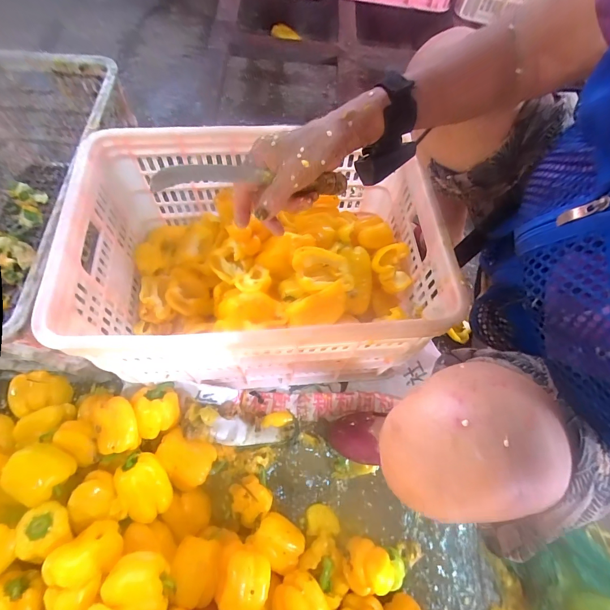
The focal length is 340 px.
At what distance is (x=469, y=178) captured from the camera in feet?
1.435

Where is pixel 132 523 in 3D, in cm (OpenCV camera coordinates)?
(-25.0, 31.7, 49.4)

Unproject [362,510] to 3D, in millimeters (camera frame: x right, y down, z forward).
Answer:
(101, 361, 599)

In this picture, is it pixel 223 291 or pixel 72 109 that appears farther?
pixel 72 109

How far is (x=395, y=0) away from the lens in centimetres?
102.9

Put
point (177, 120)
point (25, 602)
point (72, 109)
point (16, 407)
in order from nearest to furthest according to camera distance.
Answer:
point (25, 602) → point (16, 407) → point (72, 109) → point (177, 120)

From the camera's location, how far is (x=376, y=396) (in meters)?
0.639

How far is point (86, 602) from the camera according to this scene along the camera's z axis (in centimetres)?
40.0

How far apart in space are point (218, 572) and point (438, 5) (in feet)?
4.790

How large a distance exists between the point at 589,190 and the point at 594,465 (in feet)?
0.624

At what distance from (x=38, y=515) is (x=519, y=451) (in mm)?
594

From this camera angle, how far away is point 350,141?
33.5cm

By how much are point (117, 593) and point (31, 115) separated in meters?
0.856

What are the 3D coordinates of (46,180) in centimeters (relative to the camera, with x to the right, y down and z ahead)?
(-63.1, -30.4, 83.0)

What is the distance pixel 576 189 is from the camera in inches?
9.24

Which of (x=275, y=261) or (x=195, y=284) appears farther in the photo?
(x=195, y=284)

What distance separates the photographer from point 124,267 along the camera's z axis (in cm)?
60.2

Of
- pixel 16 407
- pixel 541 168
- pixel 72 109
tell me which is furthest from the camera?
pixel 72 109

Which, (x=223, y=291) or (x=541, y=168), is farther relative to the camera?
(x=223, y=291)

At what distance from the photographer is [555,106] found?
39.2 cm

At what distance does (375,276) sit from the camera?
59.5 cm

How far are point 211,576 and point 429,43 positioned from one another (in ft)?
2.449

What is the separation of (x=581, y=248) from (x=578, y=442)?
0.457 ft
